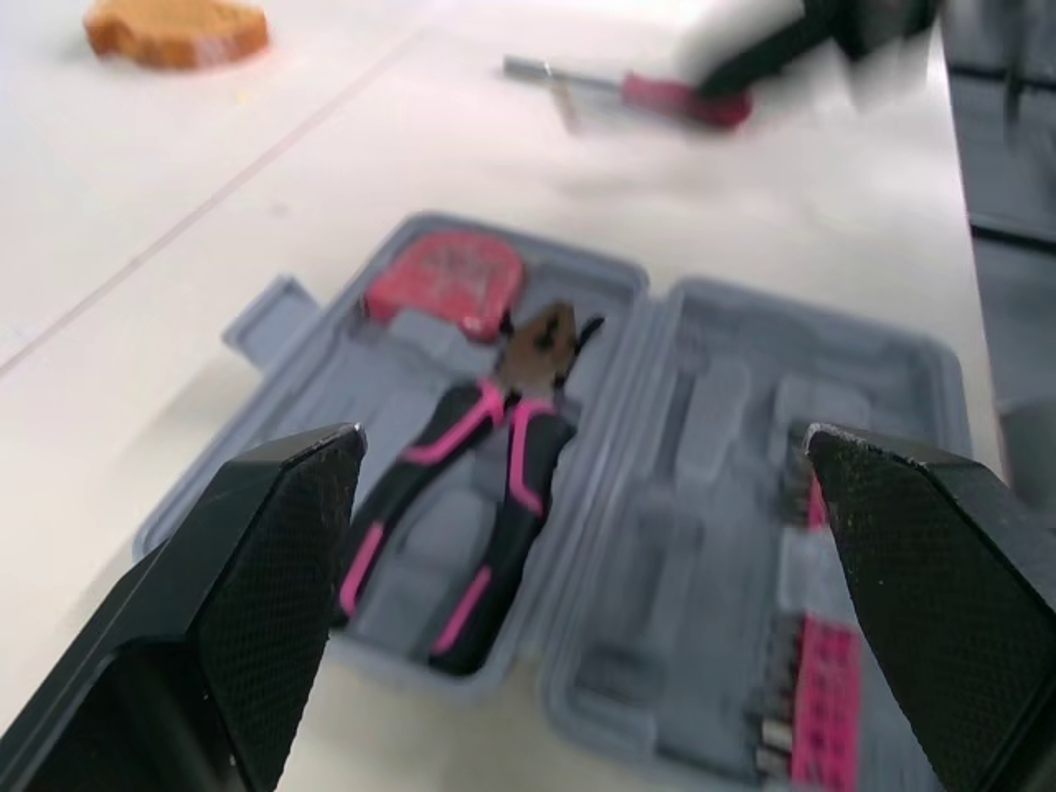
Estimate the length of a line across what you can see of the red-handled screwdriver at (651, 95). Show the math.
Physical size ≈ 17.2 cm
Edge pixels: (504, 68), (750, 114)
Apparent size = sqrt((750 - 504)^2 + (114 - 68)^2) = 250 px
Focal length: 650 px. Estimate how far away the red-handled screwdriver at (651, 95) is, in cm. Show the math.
Depth = focal length * physical size / apparent size = 650 * 17.2 / 250 = 44.7 cm
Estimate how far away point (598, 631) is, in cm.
18.9
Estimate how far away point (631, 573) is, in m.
0.202
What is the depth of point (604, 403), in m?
0.238
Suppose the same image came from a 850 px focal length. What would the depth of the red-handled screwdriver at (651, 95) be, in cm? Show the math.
Depth = focal length * physical size / apparent size = 850 * 17.2 / 250 = 58.5 cm
